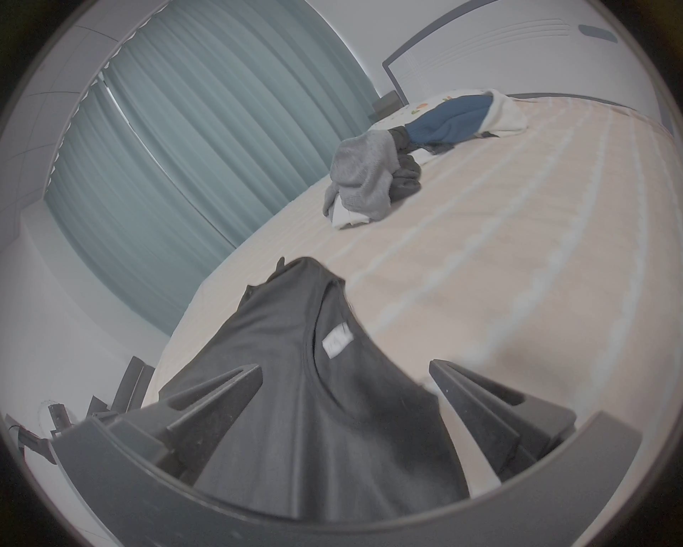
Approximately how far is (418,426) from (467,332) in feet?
0.245

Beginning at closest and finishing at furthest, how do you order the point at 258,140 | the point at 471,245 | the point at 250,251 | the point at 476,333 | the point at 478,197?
the point at 476,333, the point at 471,245, the point at 478,197, the point at 250,251, the point at 258,140

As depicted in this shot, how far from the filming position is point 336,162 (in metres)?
0.339

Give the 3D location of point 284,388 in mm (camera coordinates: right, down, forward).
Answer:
(-59, 119, 167)

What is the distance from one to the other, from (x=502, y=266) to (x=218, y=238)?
1.726m

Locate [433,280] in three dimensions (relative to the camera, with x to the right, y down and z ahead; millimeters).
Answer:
(88, 6, 165)

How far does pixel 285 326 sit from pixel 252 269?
0.379 metres

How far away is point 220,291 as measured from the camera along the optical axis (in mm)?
638

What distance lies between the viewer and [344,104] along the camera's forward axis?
3.701ft

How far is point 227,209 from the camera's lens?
4.170 ft

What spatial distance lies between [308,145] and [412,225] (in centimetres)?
135.7

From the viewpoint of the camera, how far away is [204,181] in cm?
111.3

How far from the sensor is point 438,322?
137mm

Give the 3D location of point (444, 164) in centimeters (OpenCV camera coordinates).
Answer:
(21.2, -22.3, 31.1)

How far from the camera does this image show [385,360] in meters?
0.137

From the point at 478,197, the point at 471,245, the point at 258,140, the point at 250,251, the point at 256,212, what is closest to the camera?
the point at 471,245

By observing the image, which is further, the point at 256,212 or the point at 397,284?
the point at 256,212

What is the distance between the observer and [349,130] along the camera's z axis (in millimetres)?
1243

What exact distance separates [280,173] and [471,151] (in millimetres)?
1311

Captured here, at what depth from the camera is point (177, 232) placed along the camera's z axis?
123.1 cm

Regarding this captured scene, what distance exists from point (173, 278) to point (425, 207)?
2115 mm

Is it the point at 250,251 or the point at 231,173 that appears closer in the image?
the point at 250,251
